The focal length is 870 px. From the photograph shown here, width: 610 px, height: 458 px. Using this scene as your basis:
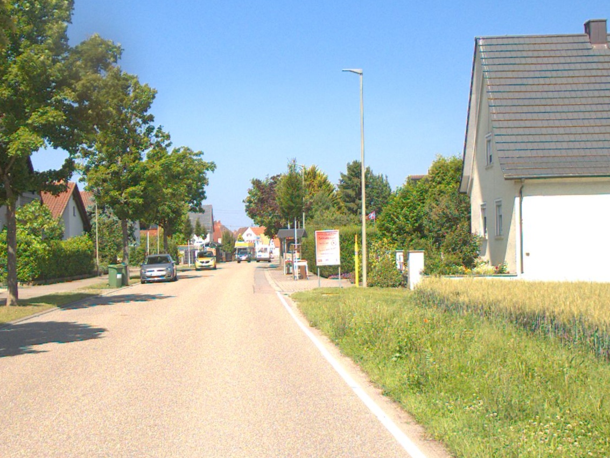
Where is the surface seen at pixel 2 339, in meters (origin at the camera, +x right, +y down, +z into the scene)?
(-5.86, 2.03, 16.48)

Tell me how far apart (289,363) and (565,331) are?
401 cm

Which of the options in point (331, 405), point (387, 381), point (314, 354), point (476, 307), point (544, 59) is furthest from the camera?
point (544, 59)

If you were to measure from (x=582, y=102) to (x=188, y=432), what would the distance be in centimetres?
3140

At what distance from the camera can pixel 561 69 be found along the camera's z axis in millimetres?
36510

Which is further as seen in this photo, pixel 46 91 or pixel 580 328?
pixel 46 91

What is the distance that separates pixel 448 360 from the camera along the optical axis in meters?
11.3

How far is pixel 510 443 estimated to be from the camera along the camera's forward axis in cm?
644

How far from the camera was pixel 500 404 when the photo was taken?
7460 mm

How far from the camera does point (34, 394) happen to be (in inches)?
369

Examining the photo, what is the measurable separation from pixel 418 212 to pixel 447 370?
117 feet

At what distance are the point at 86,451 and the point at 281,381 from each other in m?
4.19

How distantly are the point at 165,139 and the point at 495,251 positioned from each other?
74.3 ft

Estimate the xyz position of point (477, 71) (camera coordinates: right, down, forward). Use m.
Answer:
(7.40, -6.43, 38.02)

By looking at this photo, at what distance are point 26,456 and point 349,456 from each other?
2.45 meters

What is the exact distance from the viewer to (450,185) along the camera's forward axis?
46.2 metres

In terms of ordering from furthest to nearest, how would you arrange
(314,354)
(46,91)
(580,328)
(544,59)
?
(544,59), (46,91), (314,354), (580,328)

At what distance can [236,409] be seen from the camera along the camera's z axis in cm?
837

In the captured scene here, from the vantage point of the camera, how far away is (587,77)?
119 ft

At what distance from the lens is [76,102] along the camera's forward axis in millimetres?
23222

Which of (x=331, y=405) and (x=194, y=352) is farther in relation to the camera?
(x=194, y=352)

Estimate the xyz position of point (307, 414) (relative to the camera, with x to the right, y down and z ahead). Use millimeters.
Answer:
(22, 1682, 8248)

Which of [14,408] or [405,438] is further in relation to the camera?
[14,408]
